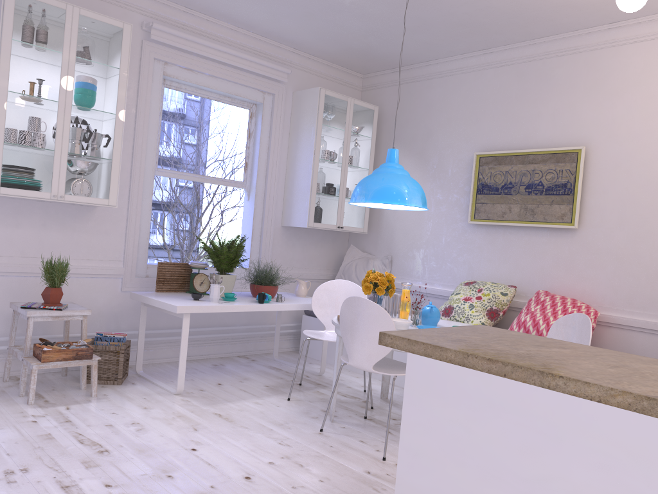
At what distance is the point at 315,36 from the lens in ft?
16.6

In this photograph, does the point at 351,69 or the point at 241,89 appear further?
the point at 351,69

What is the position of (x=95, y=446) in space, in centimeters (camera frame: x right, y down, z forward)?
(-118, 101, 288)

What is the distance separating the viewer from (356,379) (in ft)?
15.6

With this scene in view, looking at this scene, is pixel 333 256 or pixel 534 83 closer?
pixel 534 83

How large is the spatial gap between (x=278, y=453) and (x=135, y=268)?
225cm

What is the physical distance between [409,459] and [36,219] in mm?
3355

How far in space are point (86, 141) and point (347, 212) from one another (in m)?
2.56

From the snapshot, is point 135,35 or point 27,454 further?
point 135,35

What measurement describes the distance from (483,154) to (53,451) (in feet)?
12.9

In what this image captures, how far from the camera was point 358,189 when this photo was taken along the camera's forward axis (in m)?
3.90

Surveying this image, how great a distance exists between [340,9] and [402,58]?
1204 mm

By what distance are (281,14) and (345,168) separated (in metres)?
1.56

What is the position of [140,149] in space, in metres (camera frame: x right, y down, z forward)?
(-1.51, -0.78, 4.56)

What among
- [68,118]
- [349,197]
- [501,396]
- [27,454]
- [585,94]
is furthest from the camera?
[349,197]

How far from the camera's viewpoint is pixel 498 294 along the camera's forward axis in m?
4.58

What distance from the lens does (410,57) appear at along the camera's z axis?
5411mm

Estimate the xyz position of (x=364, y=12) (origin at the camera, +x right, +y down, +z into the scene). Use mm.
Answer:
(278, -1826, 4443)

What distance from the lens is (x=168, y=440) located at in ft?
10.0

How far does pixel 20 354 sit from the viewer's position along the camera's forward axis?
11.9 feet

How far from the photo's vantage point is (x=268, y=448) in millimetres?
3060

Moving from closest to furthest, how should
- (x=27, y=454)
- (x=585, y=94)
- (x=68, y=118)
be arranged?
(x=27, y=454) < (x=68, y=118) < (x=585, y=94)

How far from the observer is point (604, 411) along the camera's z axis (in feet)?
4.69
